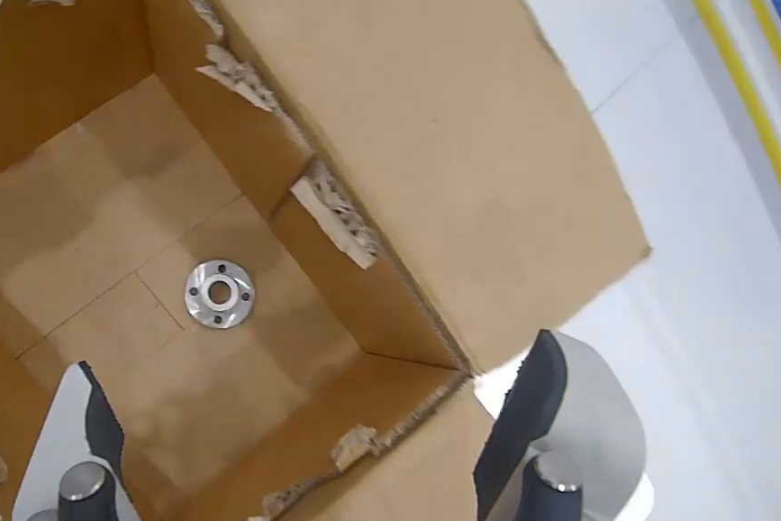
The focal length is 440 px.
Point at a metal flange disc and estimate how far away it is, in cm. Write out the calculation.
Position in the image: (219, 295)
Endpoints: (184, 287), (254, 302)
Span in pixels = sqrt((254 - 184)**2 + (302 - 287)**2) = 72 px
Physical span ~ 5.6 cm
Depth = focal length * physical span / span in pixels = 440 * 5.6 / 72 = 34.2 cm
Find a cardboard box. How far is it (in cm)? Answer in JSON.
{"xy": [34, 103], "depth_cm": 27.2}
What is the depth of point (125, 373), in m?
0.341
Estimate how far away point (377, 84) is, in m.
0.214
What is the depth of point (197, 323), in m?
0.353
